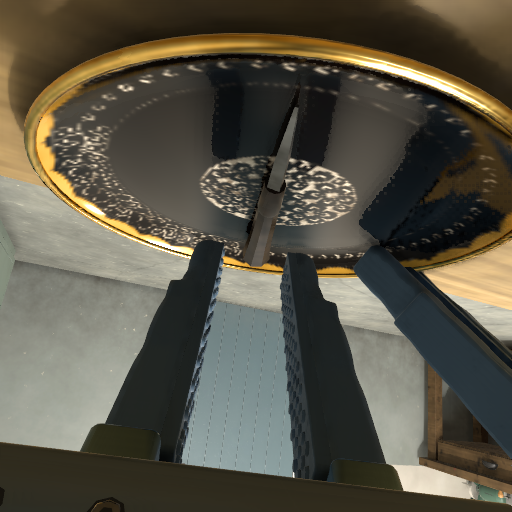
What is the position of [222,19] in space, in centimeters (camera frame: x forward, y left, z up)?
(8.5, 0.7, 5.0)

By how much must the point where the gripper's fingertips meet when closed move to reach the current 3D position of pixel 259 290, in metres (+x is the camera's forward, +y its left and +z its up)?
(1.908, -0.019, -0.174)

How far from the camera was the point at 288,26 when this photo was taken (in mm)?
84

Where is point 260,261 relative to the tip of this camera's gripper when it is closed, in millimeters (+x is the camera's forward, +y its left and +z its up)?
(36, -3, 1)

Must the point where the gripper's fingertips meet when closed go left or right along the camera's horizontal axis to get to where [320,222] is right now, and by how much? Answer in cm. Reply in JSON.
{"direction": "right", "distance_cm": 3.0}

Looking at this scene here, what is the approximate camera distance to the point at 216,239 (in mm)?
217

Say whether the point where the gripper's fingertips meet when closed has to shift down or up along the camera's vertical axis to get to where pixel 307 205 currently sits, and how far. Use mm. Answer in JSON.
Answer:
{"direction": "up", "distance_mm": 24}

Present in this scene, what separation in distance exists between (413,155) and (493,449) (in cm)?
320.5

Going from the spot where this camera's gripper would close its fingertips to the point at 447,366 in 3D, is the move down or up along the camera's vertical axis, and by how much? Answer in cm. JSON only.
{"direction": "down", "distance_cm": 3.6}

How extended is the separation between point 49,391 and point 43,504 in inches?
91.48

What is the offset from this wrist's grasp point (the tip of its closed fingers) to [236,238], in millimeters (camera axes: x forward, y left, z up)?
(46, 9, 13)

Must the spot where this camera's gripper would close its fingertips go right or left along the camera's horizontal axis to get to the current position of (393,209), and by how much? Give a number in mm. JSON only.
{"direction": "right", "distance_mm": 54}

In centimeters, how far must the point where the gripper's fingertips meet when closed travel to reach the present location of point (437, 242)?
8.1

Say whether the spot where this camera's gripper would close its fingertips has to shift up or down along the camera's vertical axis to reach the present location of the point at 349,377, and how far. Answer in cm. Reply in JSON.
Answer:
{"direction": "down", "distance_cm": 2.6}

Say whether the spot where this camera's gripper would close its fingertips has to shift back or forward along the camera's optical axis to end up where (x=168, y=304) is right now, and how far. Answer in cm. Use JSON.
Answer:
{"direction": "back", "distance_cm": 5.3}

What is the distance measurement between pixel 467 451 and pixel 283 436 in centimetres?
120.2

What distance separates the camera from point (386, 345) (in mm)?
3001

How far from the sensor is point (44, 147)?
0.419ft

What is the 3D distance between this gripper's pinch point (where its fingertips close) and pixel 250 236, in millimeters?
21

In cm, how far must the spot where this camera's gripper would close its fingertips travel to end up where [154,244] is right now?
6.9
